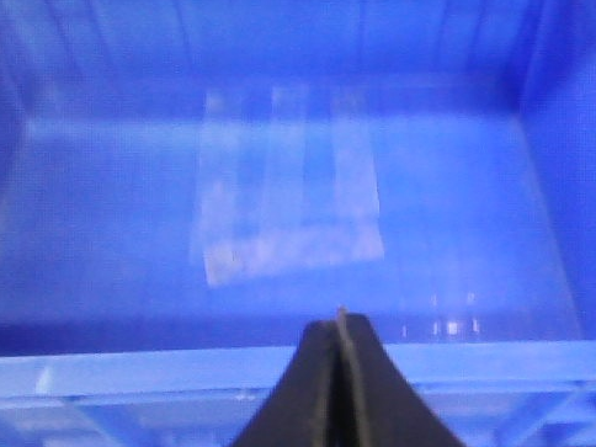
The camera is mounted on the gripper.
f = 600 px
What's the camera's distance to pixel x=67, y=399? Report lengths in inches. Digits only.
8.7
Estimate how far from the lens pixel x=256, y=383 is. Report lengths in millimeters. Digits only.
209
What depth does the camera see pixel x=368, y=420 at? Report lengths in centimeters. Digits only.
8.0
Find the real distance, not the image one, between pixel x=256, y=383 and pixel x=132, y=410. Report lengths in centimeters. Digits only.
7.0
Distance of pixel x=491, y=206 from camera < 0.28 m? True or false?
False
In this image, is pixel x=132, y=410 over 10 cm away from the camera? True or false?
True
